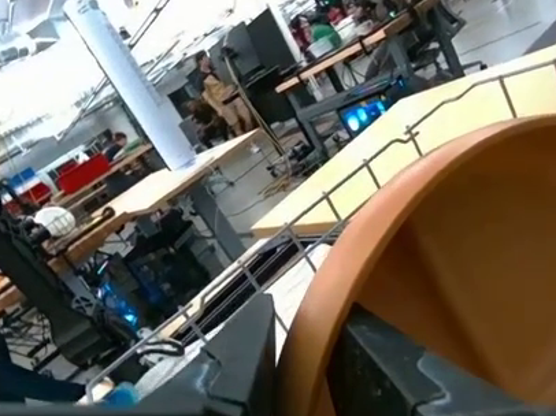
### Describe the move, relative to the hand, that would put the fingertips at the tan plate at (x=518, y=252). Reply in plain English.
Looks like 7.2 centimeters to the right, 0.2 centimeters up and 3.6 centimeters forward.

